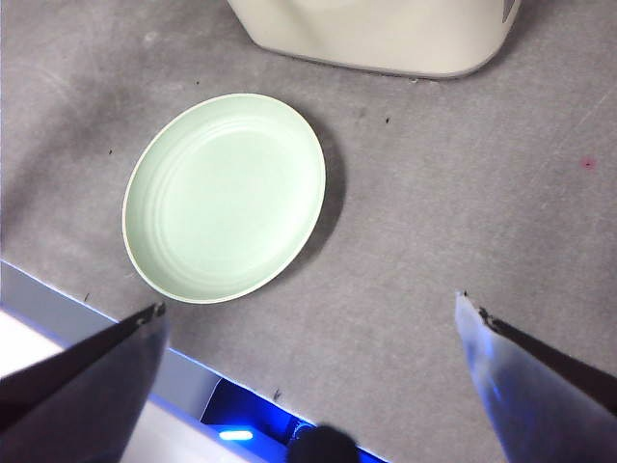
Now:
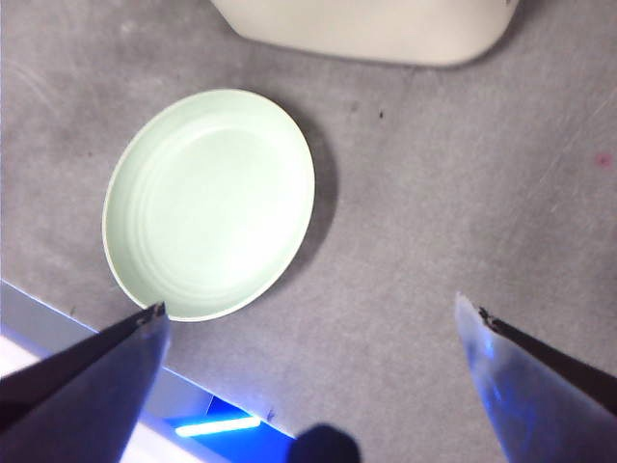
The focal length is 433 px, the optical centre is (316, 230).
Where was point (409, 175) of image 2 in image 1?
[412, 174]
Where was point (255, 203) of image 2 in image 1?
[268, 197]
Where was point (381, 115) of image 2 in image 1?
[387, 120]
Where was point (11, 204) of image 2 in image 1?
[30, 197]
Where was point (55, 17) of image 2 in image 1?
[81, 26]
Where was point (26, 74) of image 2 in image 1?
[50, 77]
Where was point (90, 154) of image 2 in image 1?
[110, 152]
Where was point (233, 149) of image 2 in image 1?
[248, 149]
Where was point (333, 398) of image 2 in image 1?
[337, 379]
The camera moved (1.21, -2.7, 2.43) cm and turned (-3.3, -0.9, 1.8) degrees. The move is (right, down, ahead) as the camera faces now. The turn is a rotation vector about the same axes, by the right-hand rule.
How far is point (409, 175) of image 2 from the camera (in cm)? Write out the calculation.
Match in image 1: (412, 174)
Lens distortion: small
Corrected for the turn = (412, 174) rotated by (3.3, 0.9, -1.8) degrees = (418, 145)
Disparity in y = 145 - 175 = -30 px
Pixels from centre = 145 - 230 = -85 px
Depth = (focal length * move down - pixels from centre * move ahead) / disparity = (433 * (-2.7) - (-85) * 2.43) / (-30) = (-1169.1 - (-206.55)) / (-30) = -962.55 / (-30) = 32.1 cm
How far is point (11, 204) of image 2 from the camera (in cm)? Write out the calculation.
Match in image 1: (30, 197)
Lens distortion: small
Corrected for the turn = (30, 197) rotated by (3.3, 0.9, -1.8) degrees = (37, 181)
Disparity in x = 37 - 11 = 26 px
Pixels from centre = 37 - 316 = -279 px
Depth = (focal length * move right - pixels from centre * move ahead) / disparity = (433 * 1.21 - (-279) * 2.43) / 26 = (523.93 - (-677.97)) / 26 = 1201.9 / 26 = 46.2 cm
